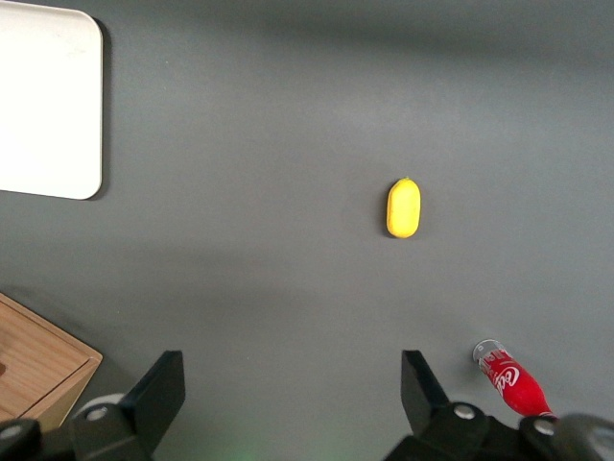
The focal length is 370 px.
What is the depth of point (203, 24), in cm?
52.2
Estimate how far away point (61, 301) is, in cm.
60.3
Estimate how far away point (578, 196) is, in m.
0.566
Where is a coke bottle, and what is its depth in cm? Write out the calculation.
Pixel: (508, 379)
Edges: (498, 391), (525, 371)
Span in the image = √((525 − 498)² + (391 − 371)²) = 34 px
True span ≈ 4.8 cm
Distance from the camera = focal length × true span ÷ span in the image = 370 × 4.8 ÷ 34 = 52.2 cm
